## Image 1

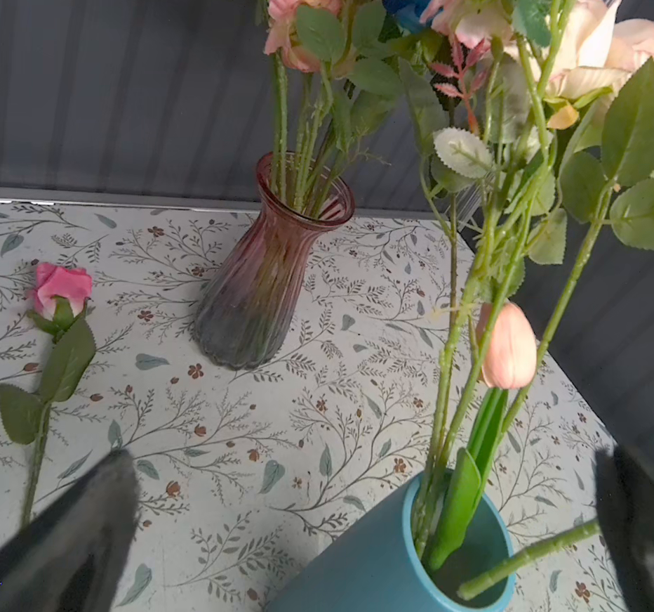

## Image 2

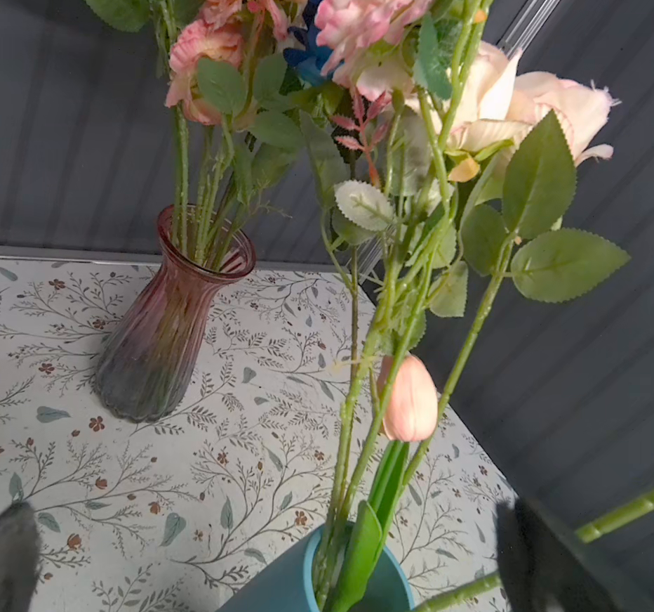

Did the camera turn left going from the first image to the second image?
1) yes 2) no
2
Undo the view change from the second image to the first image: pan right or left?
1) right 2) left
1
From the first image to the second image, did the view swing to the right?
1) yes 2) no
1
